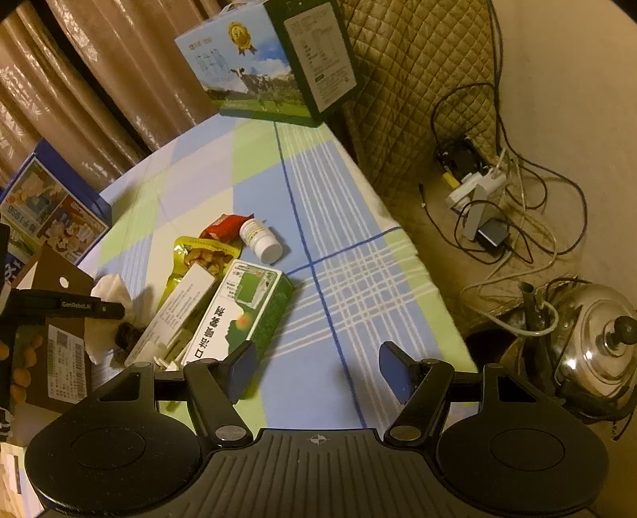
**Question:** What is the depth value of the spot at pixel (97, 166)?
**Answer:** 129.1 cm

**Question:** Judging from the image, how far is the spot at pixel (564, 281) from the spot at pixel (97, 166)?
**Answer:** 204.6 cm

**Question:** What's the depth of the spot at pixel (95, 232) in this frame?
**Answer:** 44.2 cm

